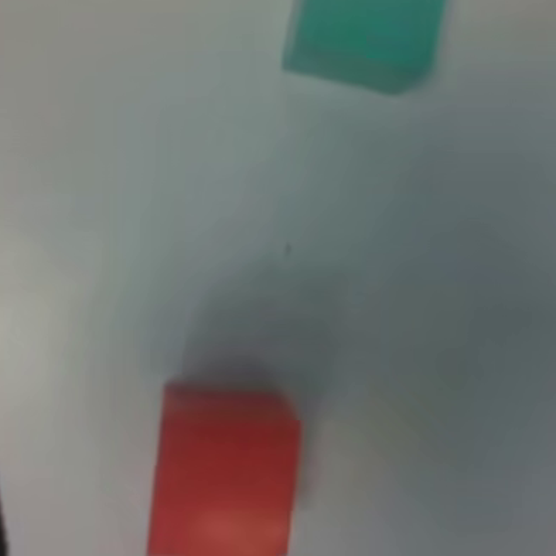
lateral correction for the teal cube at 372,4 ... right
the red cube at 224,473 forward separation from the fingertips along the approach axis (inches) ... 4
